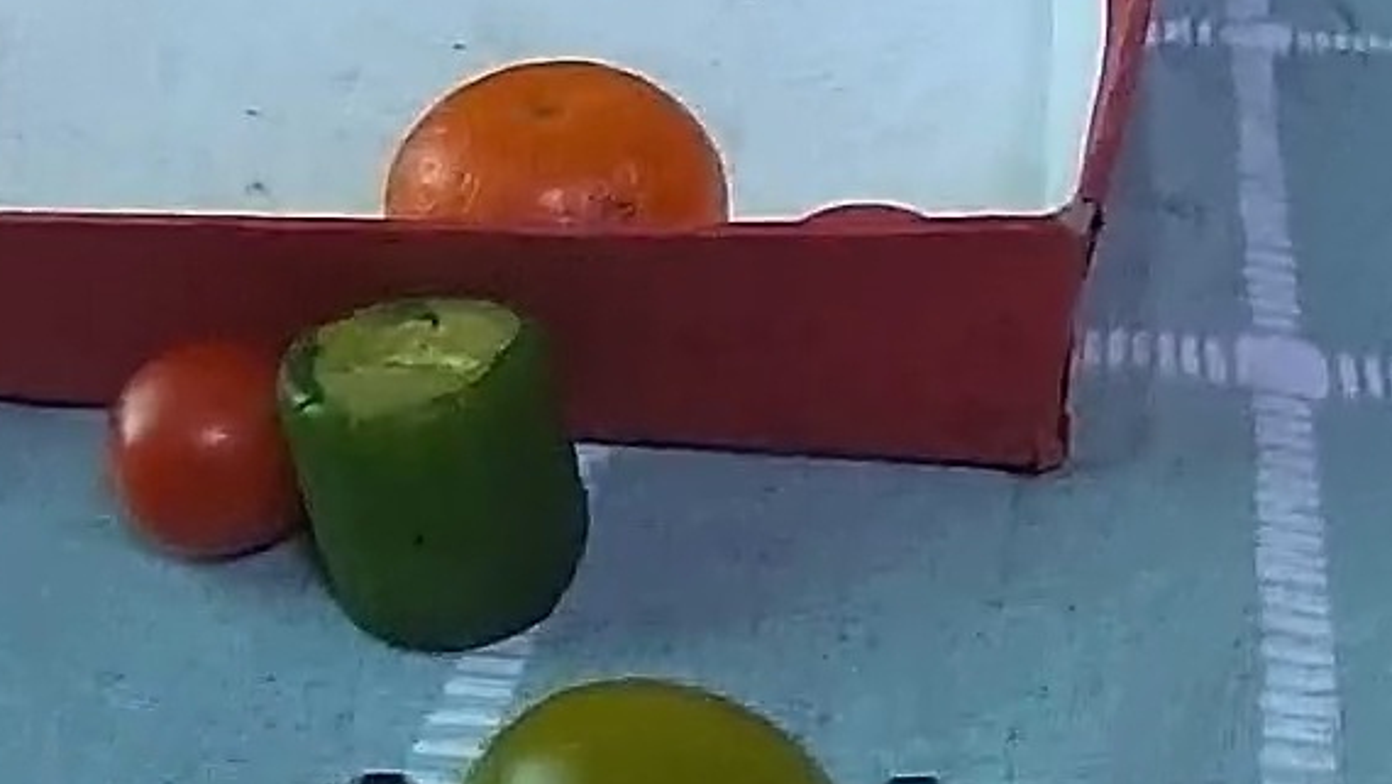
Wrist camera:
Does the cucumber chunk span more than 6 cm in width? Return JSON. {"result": false}
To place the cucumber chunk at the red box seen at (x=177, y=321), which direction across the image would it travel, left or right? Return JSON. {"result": "left"}
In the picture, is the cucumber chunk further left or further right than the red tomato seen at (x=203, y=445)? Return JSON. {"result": "right"}
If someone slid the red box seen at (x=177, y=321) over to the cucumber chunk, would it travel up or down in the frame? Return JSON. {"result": "down"}
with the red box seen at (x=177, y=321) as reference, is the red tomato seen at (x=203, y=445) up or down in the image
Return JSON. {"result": "down"}
